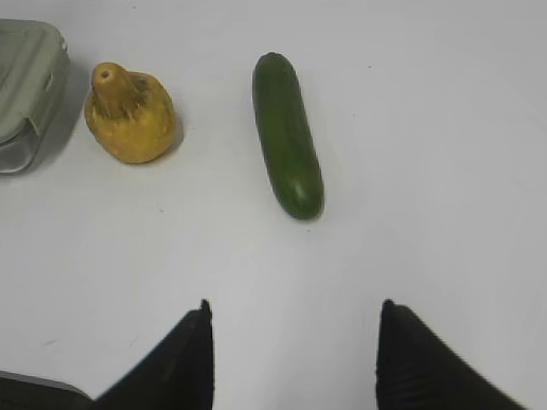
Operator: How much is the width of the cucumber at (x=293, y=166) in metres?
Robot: approx. 0.039 meters
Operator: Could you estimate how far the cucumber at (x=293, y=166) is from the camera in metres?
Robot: approx. 0.387 meters
